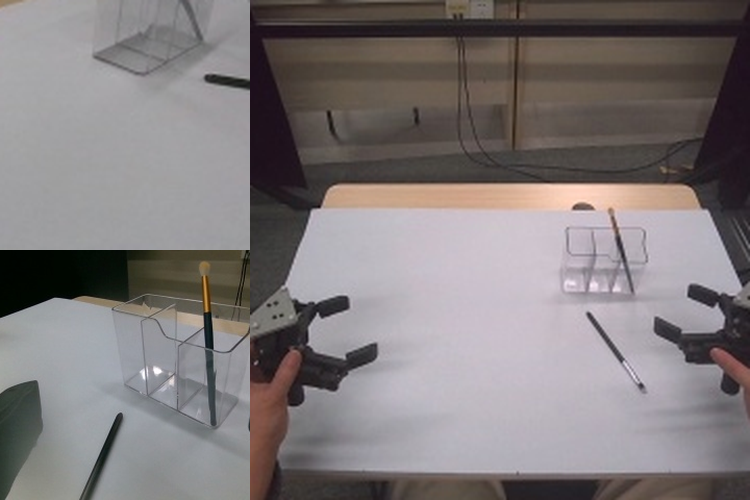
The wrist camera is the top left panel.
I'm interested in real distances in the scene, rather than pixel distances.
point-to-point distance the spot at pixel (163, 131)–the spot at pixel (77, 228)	12.3 cm
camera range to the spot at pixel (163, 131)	36.1 cm
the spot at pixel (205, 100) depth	41.4 cm
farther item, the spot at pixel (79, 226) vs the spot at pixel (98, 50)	The spot at pixel (98, 50)
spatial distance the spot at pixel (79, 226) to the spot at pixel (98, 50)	22.3 cm
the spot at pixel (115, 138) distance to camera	34.4 cm
